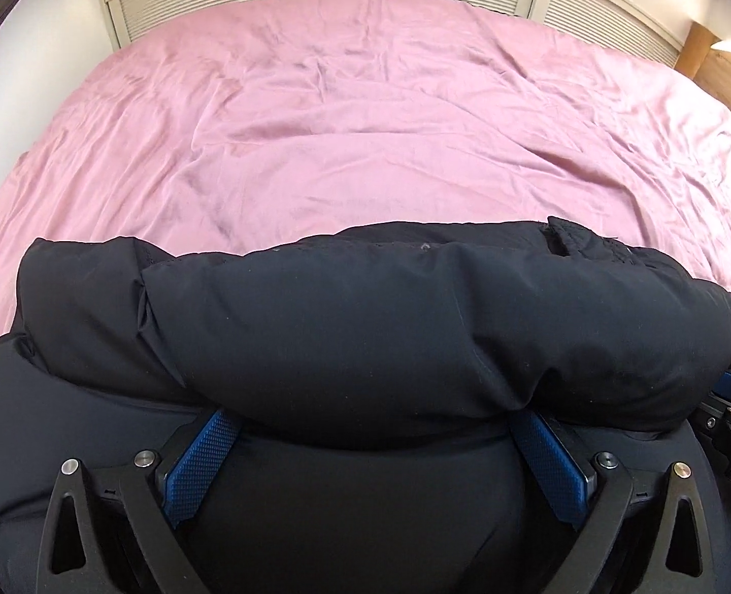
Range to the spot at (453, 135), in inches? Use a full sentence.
The distance between the lens and the spot at (453, 135) is 9.6 inches.
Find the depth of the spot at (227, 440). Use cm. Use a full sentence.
The distance from the camera to the spot at (227, 440) is 9.3 centimetres.
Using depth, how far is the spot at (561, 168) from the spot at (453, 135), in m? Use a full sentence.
The segment joining the spot at (561, 168) and the spot at (453, 135) has a length of 0.110 metres.
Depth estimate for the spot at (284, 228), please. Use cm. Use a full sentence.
Measured from the camera, the spot at (284, 228) is 18.8 centimetres away.
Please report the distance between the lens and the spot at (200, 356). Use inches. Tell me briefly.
The depth of the spot at (200, 356) is 3.5 inches.
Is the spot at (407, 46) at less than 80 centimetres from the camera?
Yes
